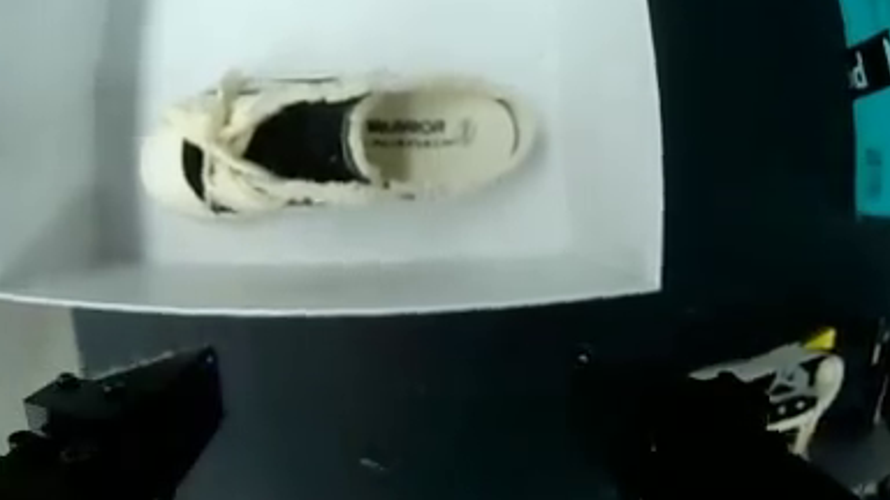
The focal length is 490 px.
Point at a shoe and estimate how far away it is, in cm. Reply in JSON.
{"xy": [249, 149], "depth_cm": 29.2}
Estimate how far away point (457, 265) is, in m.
0.328
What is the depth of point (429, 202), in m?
0.348
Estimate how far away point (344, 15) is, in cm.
34.7
